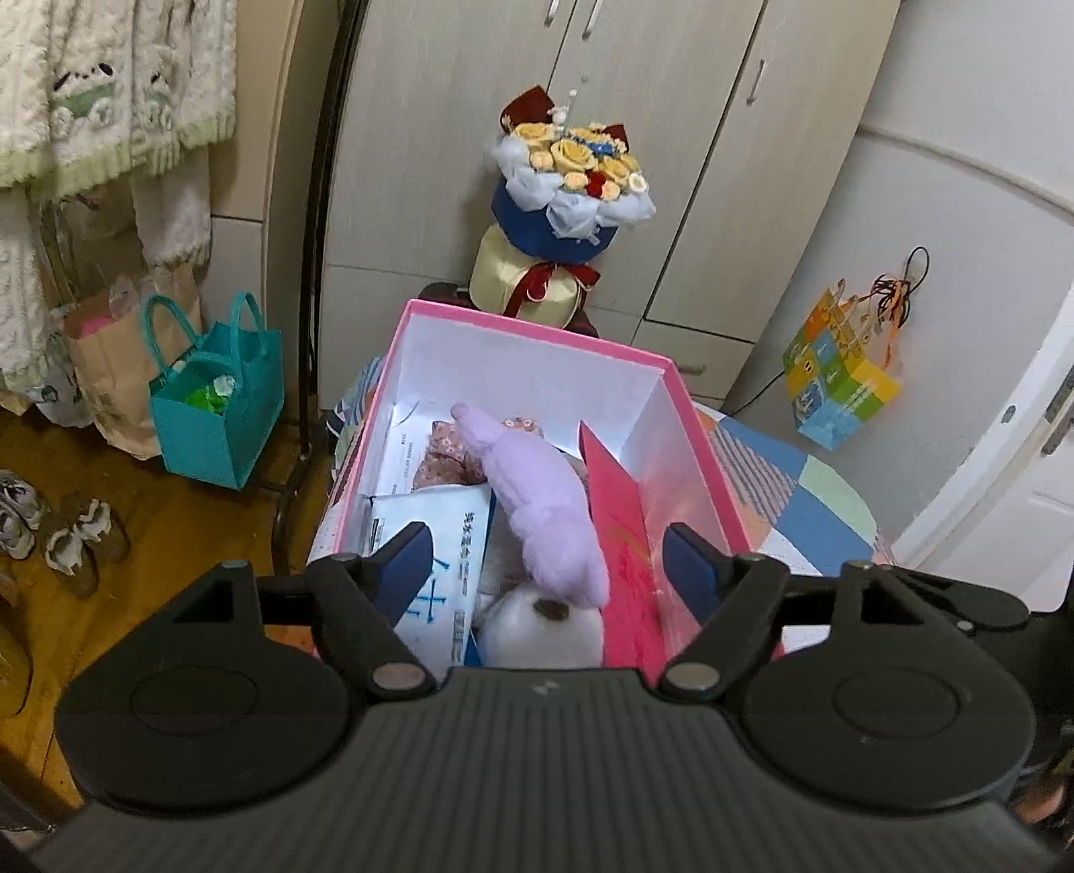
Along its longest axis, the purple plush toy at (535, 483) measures 0.101m.
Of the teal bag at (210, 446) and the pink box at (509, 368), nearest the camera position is the pink box.
